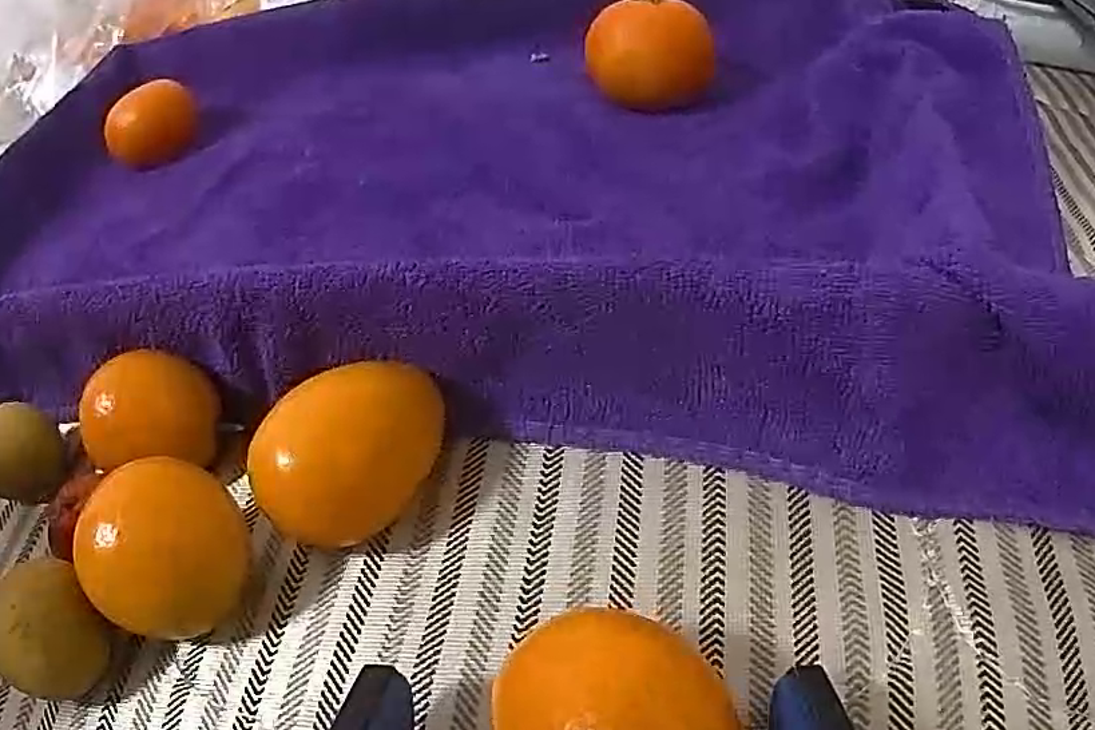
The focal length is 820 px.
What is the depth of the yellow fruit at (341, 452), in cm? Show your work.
Real size: about 3.8 cm
Endpoints: (286, 534), (403, 363)
Apparent size = sqrt((403 - 286)^2 + (534 - 363)^2) = 207 px
Depth = focal length * real size / apparent size = 820 * 3.8 / 207 = 15.1 cm
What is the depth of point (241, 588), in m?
0.141
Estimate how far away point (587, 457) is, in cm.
16.3
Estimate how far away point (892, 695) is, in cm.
12.2
